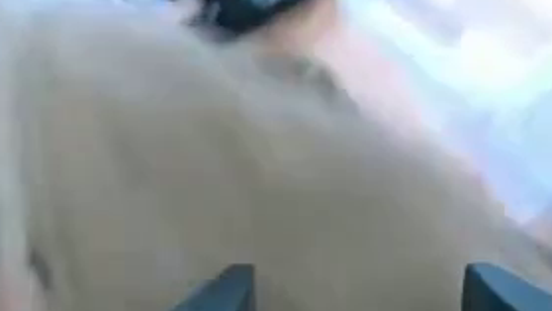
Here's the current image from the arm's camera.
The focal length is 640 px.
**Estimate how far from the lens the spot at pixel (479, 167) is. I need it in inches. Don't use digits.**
Nineteen inches.

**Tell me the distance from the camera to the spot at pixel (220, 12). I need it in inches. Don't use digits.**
Thirty inches.

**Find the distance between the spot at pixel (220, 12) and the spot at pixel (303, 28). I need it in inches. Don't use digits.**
Four inches.

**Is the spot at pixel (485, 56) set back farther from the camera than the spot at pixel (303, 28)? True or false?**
False.

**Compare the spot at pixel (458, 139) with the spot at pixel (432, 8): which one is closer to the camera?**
The spot at pixel (458, 139).

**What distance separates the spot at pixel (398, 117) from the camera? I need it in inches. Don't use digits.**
Twenty-two inches.

